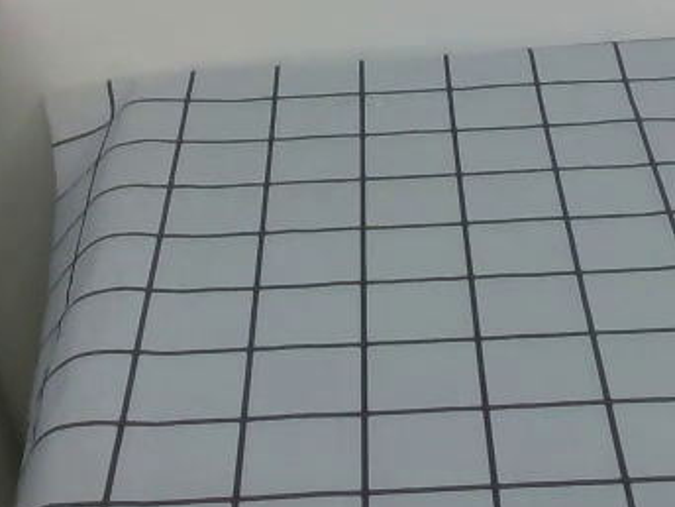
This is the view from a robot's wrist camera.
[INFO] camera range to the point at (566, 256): 22.2in
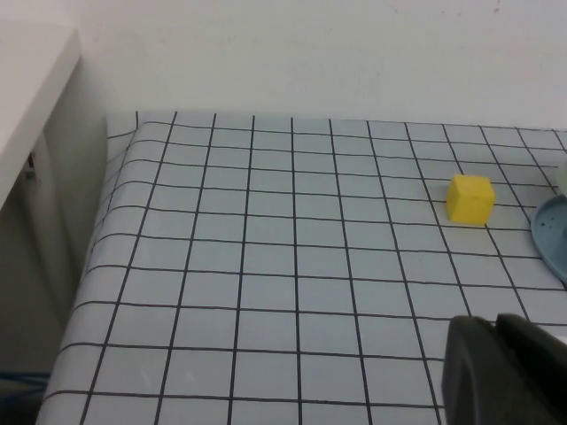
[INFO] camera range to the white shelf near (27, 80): 20.9in
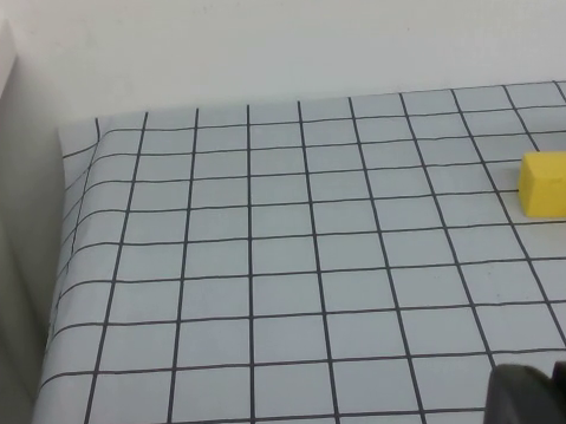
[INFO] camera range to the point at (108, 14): 26.1in
